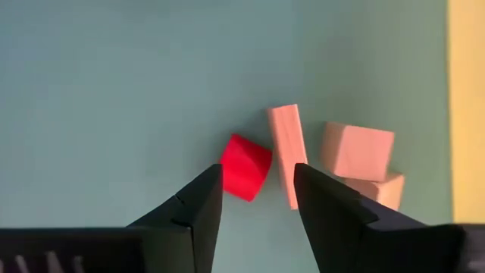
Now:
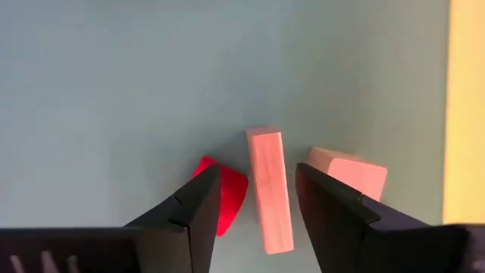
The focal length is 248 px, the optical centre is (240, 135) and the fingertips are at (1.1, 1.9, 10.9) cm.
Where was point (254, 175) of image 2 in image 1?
[276, 147]
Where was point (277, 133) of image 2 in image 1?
[294, 108]
